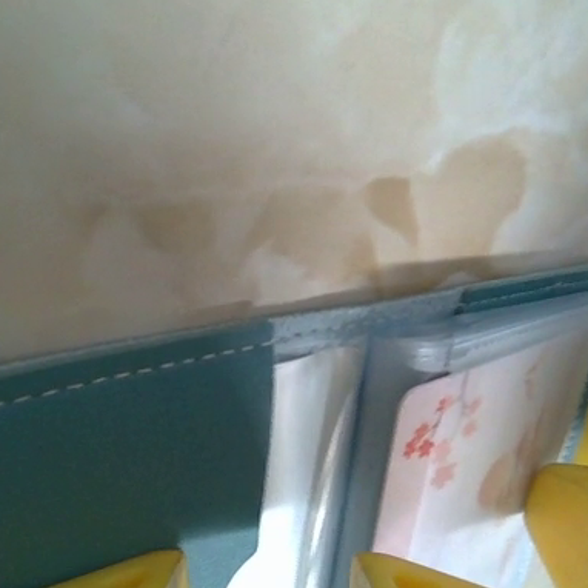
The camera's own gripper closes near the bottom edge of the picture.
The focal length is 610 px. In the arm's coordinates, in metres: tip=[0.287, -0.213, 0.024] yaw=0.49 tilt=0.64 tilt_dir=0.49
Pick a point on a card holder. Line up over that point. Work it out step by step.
Card holder: at (230, 442)
Where the gripper would land: (243, 551)
Offset right in the image: about -0.002 m
Offset up in the image: about 0.022 m
Image right, in the arm's axes = (cos(yaw), sin(yaw)) = (cos(0.49), sin(0.49)) = (0.882, 0.471)
Image up, in the arm's axes = (-sin(yaw), cos(yaw)) = (-0.471, 0.882)
Move = offset right * image right + offset up * image up = -0.002 * (0.882, 0.471) + 0.022 * (-0.471, 0.882) = (-0.012, 0.018) m
New position = tip + move = (0.287, -0.213) + (-0.012, 0.018) = (0.275, -0.195) m
Distance to move = sqrt((-0.012)^2 + 0.018^2) = 0.022 m
Lined up before moving (within 0.02 m)? 0.022 >= 0.02, so no
